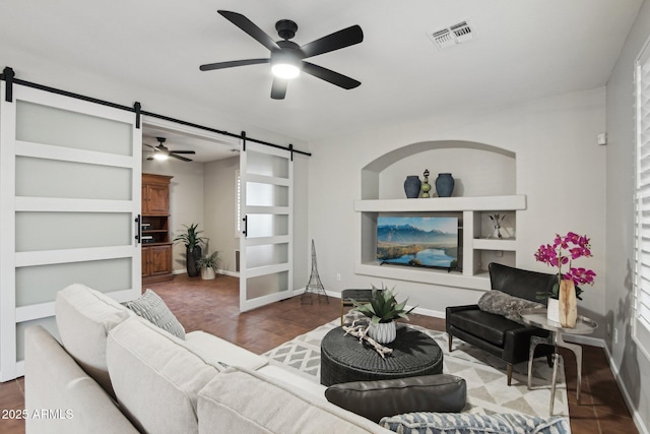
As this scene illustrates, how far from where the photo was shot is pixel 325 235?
5480mm

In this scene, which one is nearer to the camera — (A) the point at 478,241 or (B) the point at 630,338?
(B) the point at 630,338

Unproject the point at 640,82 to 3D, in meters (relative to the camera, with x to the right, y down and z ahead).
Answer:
(2.04, -0.87, 2.09)

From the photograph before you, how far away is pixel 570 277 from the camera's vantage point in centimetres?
223

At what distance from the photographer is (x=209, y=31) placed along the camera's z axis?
2381 mm

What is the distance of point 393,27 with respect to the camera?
7.64 feet

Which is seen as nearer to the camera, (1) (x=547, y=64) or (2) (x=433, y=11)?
(2) (x=433, y=11)

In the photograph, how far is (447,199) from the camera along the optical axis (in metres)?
4.23

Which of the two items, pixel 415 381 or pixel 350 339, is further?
pixel 350 339

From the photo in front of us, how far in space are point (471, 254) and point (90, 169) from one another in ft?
14.2

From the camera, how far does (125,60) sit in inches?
111

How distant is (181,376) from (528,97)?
4215 mm

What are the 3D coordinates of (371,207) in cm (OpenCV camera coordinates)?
(70, -14, 488)

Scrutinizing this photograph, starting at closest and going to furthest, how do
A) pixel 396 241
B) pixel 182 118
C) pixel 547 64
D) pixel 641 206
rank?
pixel 641 206, pixel 547 64, pixel 182 118, pixel 396 241

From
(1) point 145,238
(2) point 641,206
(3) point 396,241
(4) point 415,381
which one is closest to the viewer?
(4) point 415,381

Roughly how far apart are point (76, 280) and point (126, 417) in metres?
2.58

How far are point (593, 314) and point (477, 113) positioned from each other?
8.40 ft

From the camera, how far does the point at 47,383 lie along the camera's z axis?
1393 millimetres

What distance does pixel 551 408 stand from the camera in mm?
2180

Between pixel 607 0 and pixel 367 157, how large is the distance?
3188 mm

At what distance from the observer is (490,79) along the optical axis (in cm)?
317

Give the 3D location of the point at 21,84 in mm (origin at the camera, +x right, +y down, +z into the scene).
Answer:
(-2514, -1095, 2674)

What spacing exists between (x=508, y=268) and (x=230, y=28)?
11.0 ft
